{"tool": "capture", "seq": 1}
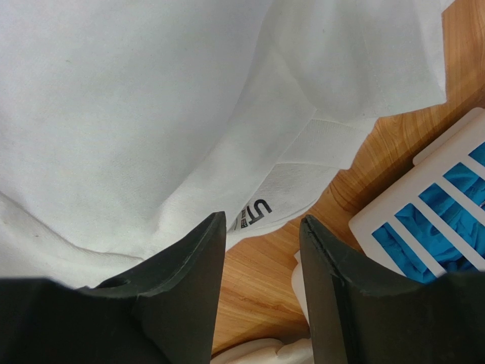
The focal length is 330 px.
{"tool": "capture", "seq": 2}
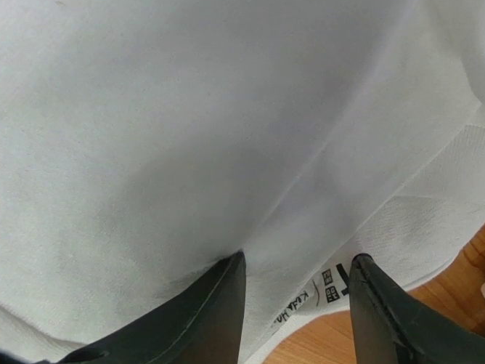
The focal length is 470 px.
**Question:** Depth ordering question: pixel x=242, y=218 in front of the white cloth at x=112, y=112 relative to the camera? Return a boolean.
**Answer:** false

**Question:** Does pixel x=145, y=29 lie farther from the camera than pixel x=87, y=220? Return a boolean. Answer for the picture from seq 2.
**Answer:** false

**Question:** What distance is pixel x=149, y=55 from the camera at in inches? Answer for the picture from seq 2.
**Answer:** 3.9 inches

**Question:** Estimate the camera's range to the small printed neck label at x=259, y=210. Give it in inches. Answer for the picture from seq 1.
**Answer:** 7.4 inches

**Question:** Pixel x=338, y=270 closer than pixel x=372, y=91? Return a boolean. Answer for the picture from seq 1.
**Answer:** true

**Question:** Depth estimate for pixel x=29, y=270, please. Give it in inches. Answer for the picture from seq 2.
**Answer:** 4.8 inches

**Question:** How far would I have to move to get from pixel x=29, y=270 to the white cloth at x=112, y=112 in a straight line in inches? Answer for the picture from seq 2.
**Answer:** 1.9 inches

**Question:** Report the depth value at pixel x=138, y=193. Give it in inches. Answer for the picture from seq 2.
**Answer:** 4.7 inches

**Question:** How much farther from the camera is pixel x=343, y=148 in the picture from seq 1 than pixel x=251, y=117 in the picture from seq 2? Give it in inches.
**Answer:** 2.2 inches

